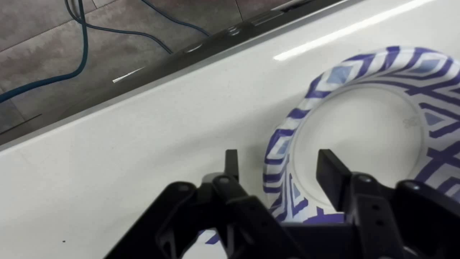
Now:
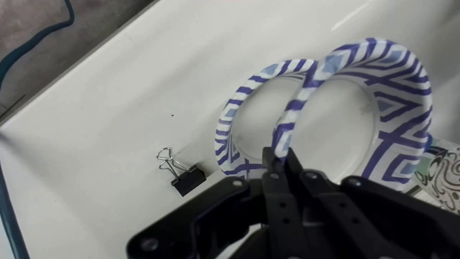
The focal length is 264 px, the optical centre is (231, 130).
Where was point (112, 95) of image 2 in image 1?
out of view
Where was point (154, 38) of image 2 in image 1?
[52, 160]
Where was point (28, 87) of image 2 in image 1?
[50, 106]
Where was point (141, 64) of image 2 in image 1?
[32, 183]
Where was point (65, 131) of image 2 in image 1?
out of view
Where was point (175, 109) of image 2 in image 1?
[68, 235]
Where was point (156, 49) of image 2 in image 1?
[53, 171]
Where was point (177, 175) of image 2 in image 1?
out of view
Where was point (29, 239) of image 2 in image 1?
out of view
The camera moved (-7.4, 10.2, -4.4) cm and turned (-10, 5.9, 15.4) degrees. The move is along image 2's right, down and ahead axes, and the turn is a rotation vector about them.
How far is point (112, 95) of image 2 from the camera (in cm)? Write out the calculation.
In image 1: out of view, so can't triangulate
Depth by eye ≈ 23.2 cm
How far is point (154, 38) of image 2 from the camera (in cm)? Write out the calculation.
In image 1: (52, 160)
Lens distortion: small
With the camera's turn undone = (52, 160) rotated by (10, -5.9, -15.4) degrees = (23, 168)
Disparity in x = 23 − 154 = -131 px
Pixels from centre = 23 − 231 = -208 px
Depth = (focal length × move right − pixels from centre × move ahead) / disparity = (264 × (-7.4) − (-208) × (-4.4)) / (-131) = (-1953.6 − 915.2) / (-131) = -2868.8 / (-131) = 21.9 cm
